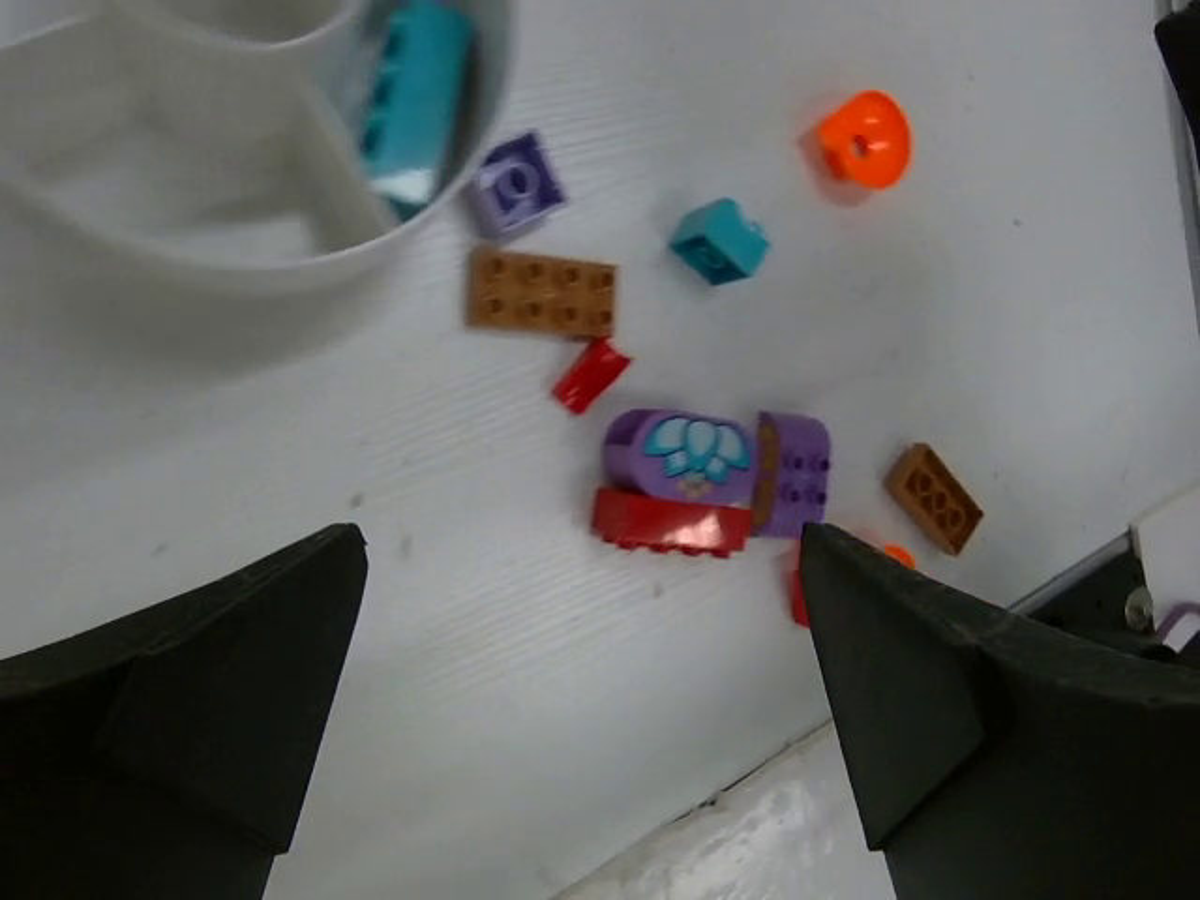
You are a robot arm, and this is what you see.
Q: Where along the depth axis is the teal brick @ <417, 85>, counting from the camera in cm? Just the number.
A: 22.3
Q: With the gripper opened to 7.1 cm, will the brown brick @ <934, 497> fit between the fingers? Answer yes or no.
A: Yes
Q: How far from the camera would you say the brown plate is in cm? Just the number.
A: 30.4
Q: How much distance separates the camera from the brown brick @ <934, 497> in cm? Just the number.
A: 40.7
